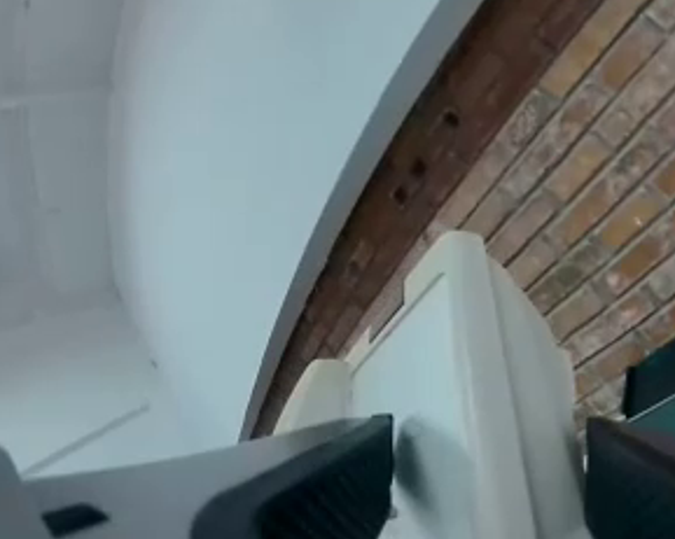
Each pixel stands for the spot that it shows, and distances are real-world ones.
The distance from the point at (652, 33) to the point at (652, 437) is 572 mm.
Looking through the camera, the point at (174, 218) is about 1367 mm away.
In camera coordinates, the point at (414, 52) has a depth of 474 mm.
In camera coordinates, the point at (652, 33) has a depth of 298 mm.
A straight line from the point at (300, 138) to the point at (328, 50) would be 177 mm long.
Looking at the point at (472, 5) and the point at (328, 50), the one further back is the point at (328, 50).
